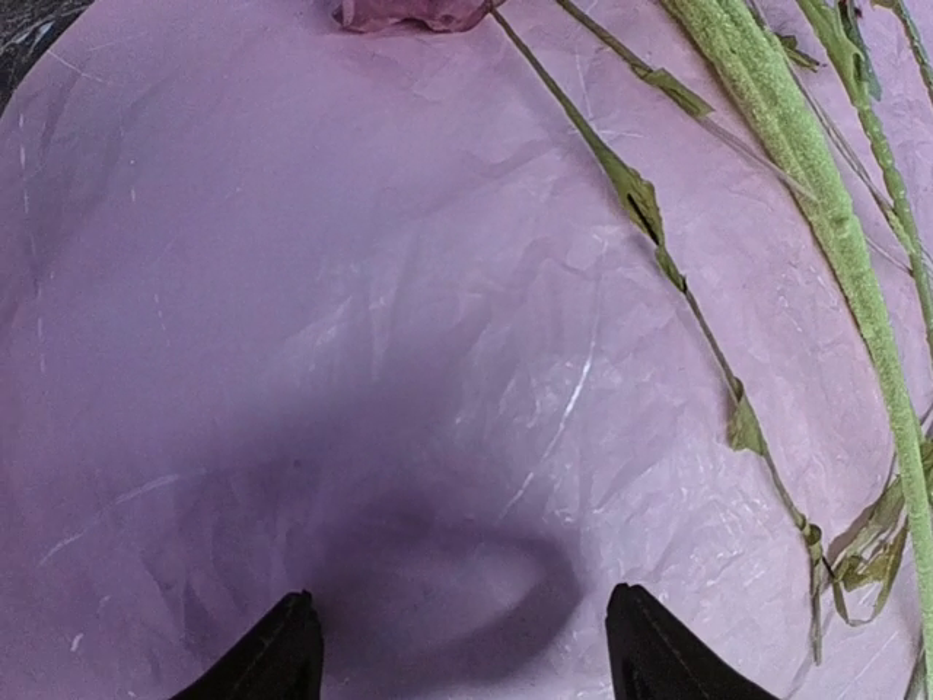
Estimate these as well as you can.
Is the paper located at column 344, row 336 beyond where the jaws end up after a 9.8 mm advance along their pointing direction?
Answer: yep
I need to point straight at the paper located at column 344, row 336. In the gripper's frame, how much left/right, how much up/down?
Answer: left by 23 mm and up by 53 mm
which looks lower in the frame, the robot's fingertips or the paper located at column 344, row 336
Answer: the robot's fingertips
